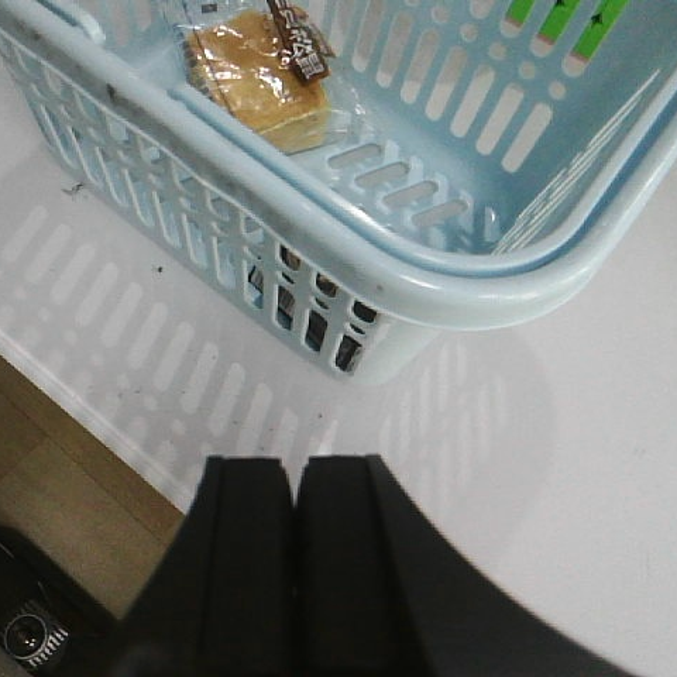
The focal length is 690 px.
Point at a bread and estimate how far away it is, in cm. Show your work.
Pixel: (237, 69)
Endpoints: (213, 27), (308, 148)
Size in pixels = √((308 - 213)² + (148 - 27)²) = 154 px
Actual size ≈ 8.8 cm
Depth = focal length × actual size / size in pixels = 690 × 8.8 / 154 = 39.4 cm
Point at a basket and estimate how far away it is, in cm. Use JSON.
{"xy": [519, 134], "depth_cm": 41.1}
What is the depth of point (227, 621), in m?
0.075
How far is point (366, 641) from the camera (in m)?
0.073
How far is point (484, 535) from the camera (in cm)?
36.1
